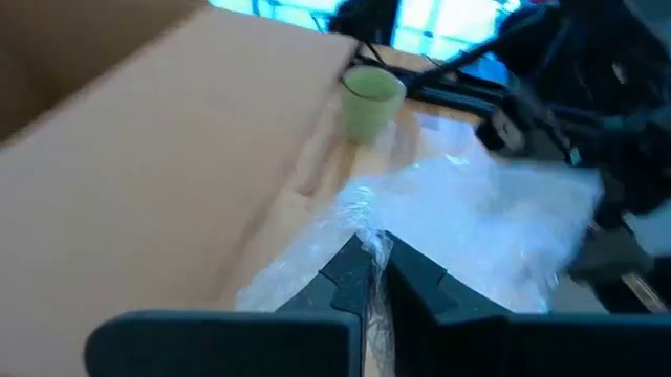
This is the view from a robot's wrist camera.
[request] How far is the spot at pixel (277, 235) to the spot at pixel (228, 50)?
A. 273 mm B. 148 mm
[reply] A
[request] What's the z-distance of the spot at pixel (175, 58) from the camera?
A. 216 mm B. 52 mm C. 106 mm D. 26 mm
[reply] A
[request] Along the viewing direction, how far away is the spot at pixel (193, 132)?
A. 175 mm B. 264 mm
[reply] A
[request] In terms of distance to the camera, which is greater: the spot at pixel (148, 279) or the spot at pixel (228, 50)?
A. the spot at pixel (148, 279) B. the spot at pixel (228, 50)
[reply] B
